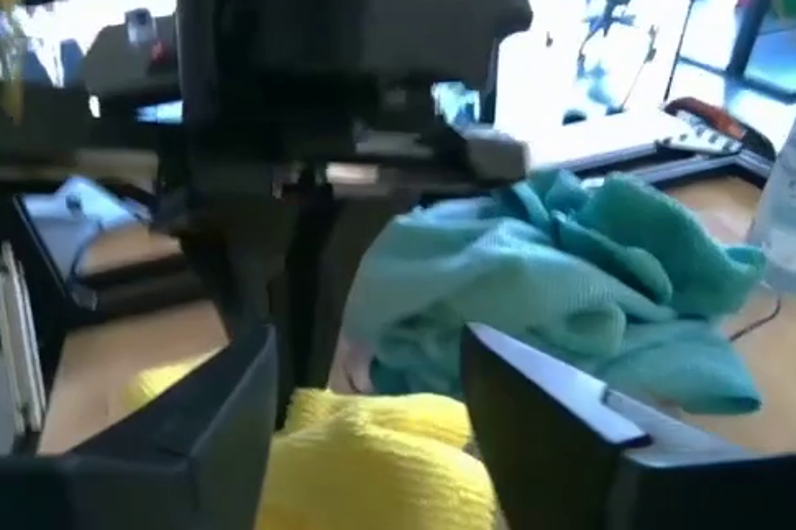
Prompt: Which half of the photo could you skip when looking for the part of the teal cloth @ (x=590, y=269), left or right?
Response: left

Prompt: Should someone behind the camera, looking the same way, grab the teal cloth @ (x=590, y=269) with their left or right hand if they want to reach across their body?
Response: left

